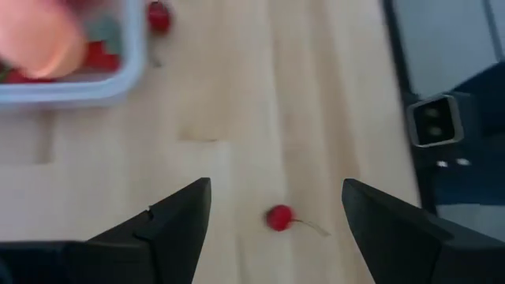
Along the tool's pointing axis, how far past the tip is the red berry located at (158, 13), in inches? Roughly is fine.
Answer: That'd be 5 in.
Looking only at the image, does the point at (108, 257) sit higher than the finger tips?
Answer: No.
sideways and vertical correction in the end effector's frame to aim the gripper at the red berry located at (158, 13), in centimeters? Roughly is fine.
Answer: You'd move 9 cm left and 9 cm up.
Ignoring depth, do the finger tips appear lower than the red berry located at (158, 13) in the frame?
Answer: Yes.
